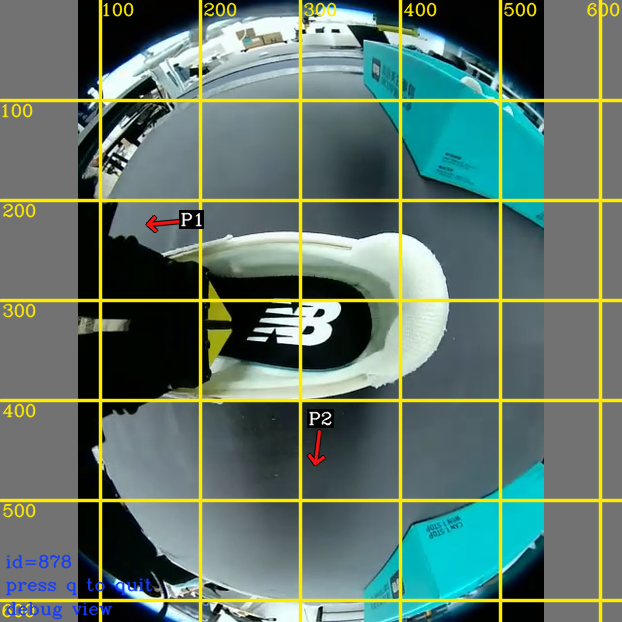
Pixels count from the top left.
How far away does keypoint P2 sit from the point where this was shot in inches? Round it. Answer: 6 inches
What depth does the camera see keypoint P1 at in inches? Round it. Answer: 8 inches
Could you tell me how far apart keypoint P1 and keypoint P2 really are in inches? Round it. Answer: 14 inches
